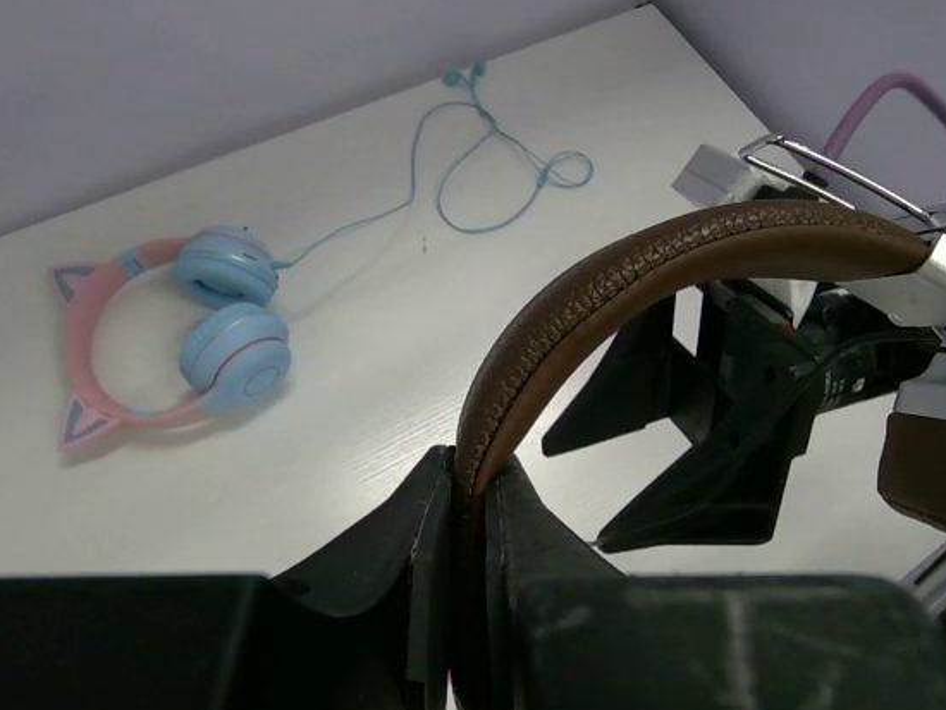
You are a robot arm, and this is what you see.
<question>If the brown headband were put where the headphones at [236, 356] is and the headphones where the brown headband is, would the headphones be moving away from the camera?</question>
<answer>no</answer>
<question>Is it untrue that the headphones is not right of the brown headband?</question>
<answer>no</answer>
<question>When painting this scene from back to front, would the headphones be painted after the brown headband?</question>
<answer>no</answer>
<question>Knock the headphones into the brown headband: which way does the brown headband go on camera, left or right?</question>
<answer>right</answer>
